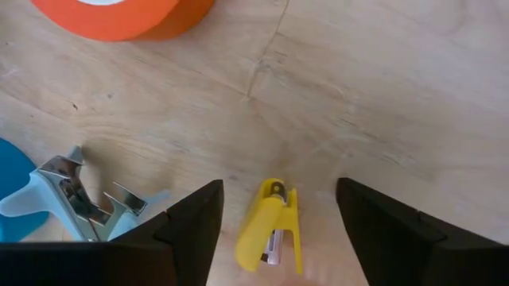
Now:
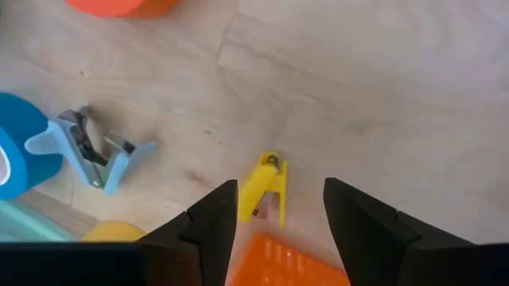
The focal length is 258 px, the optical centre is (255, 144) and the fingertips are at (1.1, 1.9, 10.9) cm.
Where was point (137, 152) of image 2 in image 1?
[147, 208]
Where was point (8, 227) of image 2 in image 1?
out of view
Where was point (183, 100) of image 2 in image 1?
[204, 139]
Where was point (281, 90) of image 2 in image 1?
[331, 128]
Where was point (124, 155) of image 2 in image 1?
[130, 214]
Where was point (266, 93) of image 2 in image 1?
[312, 130]
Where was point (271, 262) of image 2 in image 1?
out of view
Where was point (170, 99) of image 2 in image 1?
[187, 138]
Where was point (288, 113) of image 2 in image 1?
[339, 155]
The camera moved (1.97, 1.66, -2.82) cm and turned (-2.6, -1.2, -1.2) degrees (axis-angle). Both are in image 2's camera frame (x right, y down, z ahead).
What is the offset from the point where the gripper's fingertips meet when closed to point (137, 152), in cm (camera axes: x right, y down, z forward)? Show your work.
In image 1: (147, 208)
Lens distortion: small
Corrected for the turn = (147, 208) rotated by (2.6, 1.2, 1.2) degrees = (153, 193)
Parallax in y = 193 - 152 = 41 px
Pixels from centre = 193 - 144 = 49 px
Depth = (focal length * move down - pixels from centre * move ahead) / parallax = (258 * 1.66 - 49 * (-2.82)) / 41 = (428.28 - (-138.18)) / 41 = 566.46 / 41 = 13.8 cm
Right of the camera = (x - centre x) * depth / focal length = (137 - 255) * 13.8 / 258 = -6.3 cm
Down from the camera = (y - centre y) * depth / focal length = (152 - 144) * 13.8 / 258 = 0.4 cm
From the fingertips = (right, down, depth) - fingertips = (-6.3, 0.4, 13.8) - (1.1, 1.9, 10.9) = (-7.4, -1.5, 2.9) cm
Between the fingers? no
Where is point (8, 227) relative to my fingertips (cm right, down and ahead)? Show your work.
In image 1: out of view, so can't triangulate
Depth by eye: about 17.8 cm
Right of the camera: about -17.3 cm
Down from the camera: about 5.9 cm
From the fingertips = (right, down, depth) - fingertips = (-17.3, 5.9, 17.8) - (1.1, 1.9, 10.9) = (-18.4, 4.0, 6.9) cm
Between the fingers? no
